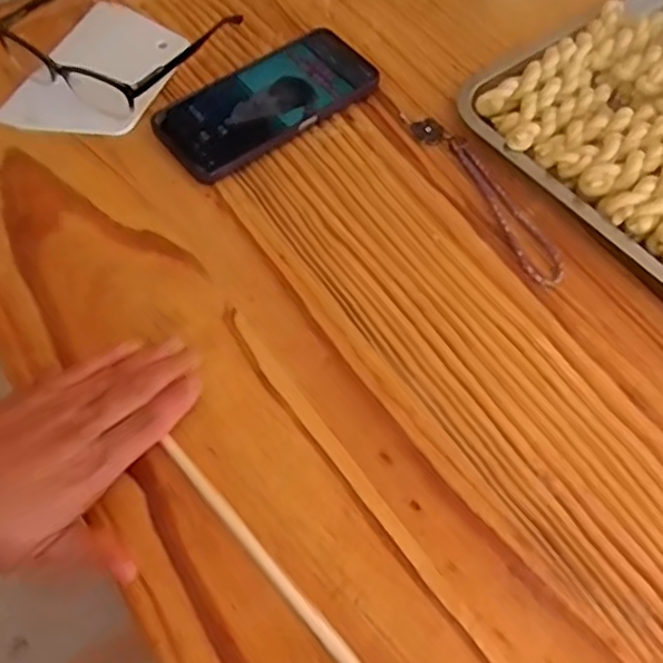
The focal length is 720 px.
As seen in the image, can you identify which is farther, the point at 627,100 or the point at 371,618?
the point at 627,100

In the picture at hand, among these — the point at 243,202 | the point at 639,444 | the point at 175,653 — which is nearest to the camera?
the point at 175,653

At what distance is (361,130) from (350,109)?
20mm

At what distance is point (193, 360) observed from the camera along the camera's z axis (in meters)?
0.416

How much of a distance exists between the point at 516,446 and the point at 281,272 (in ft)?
0.572

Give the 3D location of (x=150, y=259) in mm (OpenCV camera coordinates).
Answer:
(-118, -48, 464)

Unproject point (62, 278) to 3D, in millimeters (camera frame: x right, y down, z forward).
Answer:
(-171, -34, 452)

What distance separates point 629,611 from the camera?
36.4 centimetres

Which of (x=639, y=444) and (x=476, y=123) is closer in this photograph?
(x=639, y=444)

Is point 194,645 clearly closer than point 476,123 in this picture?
Yes

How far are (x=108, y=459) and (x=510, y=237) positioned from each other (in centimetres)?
27.8

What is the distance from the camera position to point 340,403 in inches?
16.16

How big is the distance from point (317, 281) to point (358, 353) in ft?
0.181

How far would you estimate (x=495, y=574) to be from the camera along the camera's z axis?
372 mm

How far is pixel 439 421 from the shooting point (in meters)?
0.408

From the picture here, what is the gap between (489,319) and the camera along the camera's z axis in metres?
0.436

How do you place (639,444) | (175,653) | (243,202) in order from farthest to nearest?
1. (243,202)
2. (639,444)
3. (175,653)

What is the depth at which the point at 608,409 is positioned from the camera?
412mm

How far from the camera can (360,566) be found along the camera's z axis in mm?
373

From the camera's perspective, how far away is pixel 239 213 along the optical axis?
1.562 ft

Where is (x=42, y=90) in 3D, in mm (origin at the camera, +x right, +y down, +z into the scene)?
(-214, -178, 516)

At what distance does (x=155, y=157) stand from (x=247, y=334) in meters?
0.156

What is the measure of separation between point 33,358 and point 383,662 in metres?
0.258
